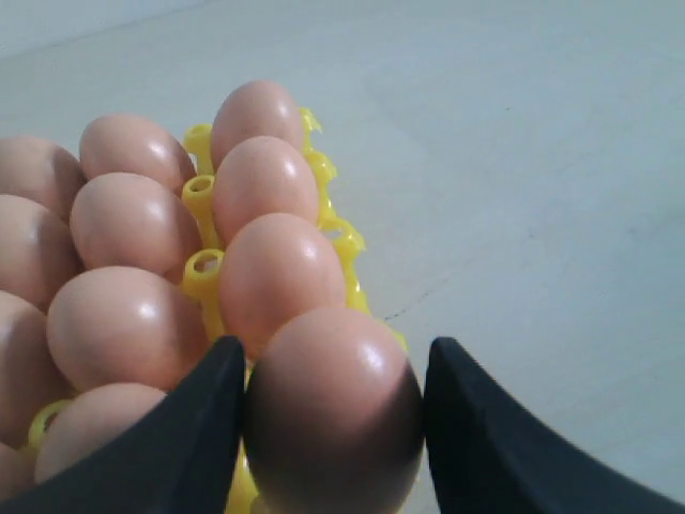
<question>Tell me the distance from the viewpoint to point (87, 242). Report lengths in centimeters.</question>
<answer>19.5</answer>
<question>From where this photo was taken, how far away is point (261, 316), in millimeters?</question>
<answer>165</answer>
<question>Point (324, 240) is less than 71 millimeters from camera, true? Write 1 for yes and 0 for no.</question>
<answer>0</answer>
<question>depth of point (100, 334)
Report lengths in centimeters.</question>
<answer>15.6</answer>
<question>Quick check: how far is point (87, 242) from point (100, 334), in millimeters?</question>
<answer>52</answer>
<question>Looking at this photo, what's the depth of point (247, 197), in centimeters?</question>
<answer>19.8</answer>
